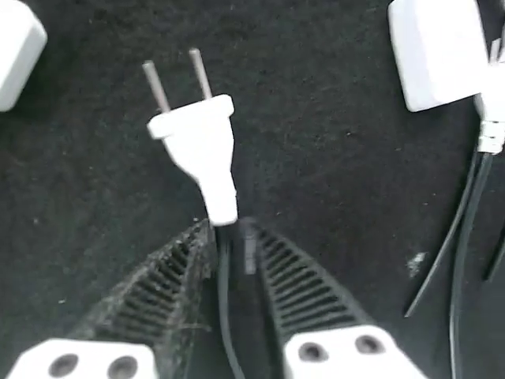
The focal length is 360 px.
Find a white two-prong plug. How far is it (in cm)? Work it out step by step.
Position in the image: (195, 133)
Opposite edges: (163, 140), (233, 135)
Apparent span = √((233 - 163)² + (140 - 135)²) = 70 px
True span ≈ 2.2 cm
Distance from the camera = focal length × true span / apparent span = 360 × 2.2 / 70 = 11.3 cm
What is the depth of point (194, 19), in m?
0.127
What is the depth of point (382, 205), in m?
0.162
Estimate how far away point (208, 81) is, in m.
0.131
